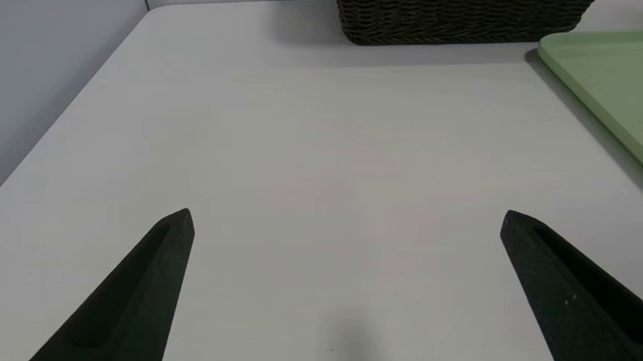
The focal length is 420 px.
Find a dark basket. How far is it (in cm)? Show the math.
Position in the image: (382, 19)
Endpoints: (341, 20), (579, 20)
Size in pixels = 579 - 341 = 238 px
Real size ≈ 23.4 cm
Distance = focal length * real size / size in pixels = 420 * 23.4 / 238 = 41.3 cm
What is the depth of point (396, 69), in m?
0.393
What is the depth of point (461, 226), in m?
0.244
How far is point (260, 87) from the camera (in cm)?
37.7
